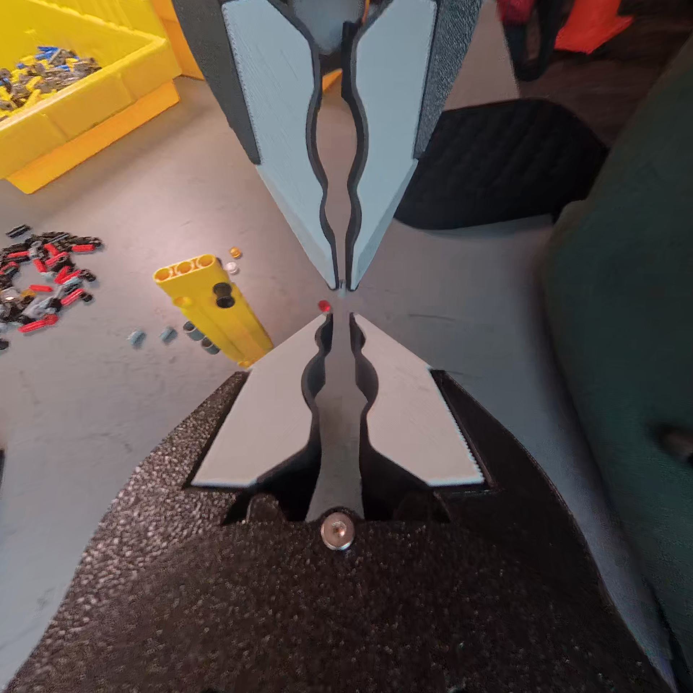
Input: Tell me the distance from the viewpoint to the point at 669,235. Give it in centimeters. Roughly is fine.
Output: 12 centimeters
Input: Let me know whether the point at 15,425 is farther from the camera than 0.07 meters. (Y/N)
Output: Y
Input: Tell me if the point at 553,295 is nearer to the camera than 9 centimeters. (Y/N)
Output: N
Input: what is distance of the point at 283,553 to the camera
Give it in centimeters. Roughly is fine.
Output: 5 centimeters
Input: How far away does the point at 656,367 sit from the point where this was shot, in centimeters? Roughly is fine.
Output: 13 centimeters
